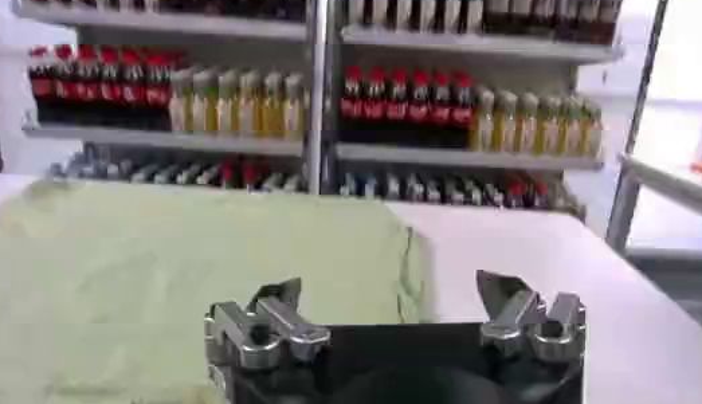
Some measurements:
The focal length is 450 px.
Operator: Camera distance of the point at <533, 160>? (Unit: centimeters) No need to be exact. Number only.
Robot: 141
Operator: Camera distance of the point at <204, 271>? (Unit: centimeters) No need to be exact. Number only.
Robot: 49
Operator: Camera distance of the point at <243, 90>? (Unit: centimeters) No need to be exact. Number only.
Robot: 143
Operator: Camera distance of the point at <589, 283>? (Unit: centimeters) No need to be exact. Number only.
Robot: 50
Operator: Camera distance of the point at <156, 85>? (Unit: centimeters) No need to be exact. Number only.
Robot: 143
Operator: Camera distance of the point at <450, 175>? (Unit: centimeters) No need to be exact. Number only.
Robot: 167
